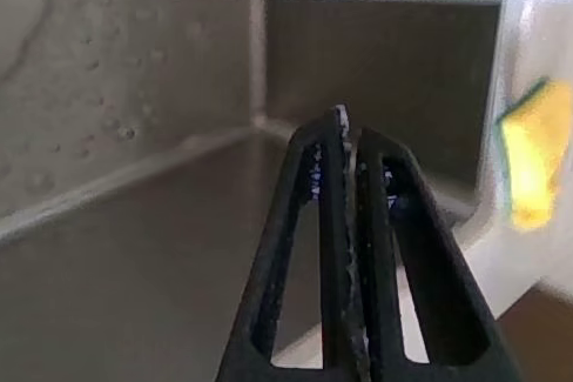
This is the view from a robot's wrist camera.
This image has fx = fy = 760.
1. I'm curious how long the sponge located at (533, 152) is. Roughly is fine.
11 cm
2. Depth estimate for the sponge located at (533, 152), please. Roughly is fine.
51 cm
